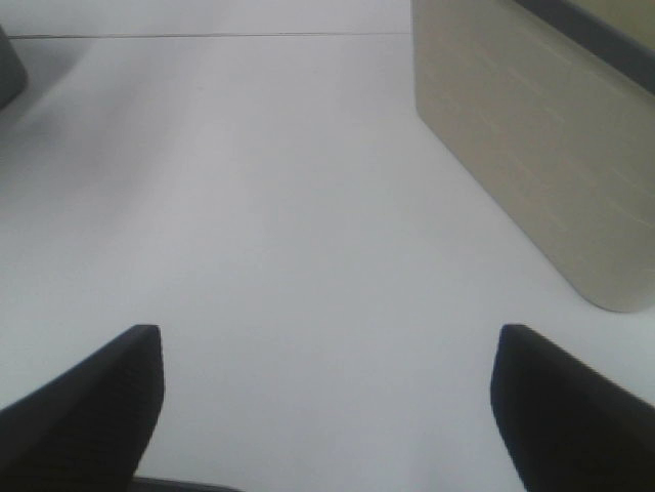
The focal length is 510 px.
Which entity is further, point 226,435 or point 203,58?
point 203,58

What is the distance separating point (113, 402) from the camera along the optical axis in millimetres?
94

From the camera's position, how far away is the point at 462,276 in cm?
42.3

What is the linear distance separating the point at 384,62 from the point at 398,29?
7.8 cm

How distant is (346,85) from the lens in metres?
0.607

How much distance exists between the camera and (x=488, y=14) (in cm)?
36.7

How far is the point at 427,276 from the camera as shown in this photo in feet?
1.396

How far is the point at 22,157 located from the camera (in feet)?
1.879

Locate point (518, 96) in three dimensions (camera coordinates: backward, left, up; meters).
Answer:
(-0.371, -0.137, 0.095)

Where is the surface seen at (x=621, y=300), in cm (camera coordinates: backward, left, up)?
(-37.6, -21.4, -5.3)

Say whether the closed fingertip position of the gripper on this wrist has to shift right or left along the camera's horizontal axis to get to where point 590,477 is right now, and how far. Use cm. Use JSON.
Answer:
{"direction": "right", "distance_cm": 4.2}

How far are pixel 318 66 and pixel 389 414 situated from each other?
1.433 ft

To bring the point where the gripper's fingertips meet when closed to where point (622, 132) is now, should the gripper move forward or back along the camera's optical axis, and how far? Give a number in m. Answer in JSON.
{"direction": "forward", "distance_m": 0.171}

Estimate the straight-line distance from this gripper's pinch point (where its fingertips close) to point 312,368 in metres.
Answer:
0.273

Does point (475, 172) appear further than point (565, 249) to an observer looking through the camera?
Yes

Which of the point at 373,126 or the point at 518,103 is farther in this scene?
the point at 373,126

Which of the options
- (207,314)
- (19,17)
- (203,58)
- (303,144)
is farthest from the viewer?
(19,17)

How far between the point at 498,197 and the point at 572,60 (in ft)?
0.553

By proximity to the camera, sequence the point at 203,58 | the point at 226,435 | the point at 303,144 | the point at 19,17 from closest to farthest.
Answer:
the point at 226,435
the point at 303,144
the point at 203,58
the point at 19,17

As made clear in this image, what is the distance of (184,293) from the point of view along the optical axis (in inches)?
17.21

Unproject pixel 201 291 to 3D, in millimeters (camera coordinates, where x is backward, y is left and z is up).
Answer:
(-437, 108, -54)

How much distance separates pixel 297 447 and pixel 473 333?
0.502 ft

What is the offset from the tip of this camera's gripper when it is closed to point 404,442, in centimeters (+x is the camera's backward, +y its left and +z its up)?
(-22.4, -5.1, -11.1)

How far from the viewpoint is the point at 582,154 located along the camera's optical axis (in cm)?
33.0

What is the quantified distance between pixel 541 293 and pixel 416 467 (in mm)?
169

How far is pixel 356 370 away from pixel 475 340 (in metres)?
0.092

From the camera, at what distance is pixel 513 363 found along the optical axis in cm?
10.9
